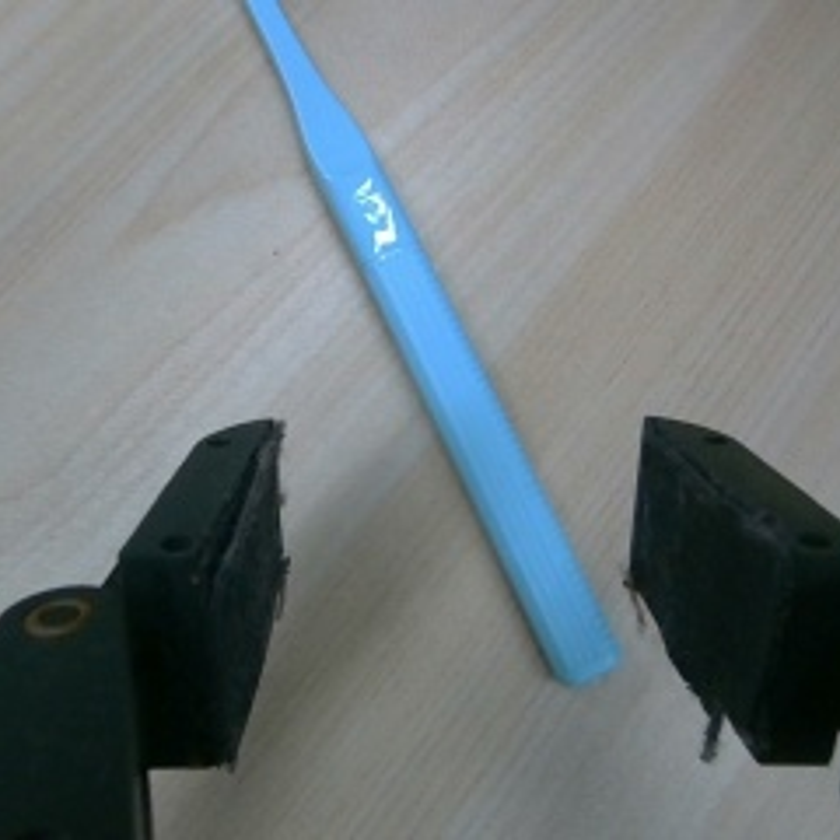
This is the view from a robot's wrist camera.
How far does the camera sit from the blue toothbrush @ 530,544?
Roughly 13 cm
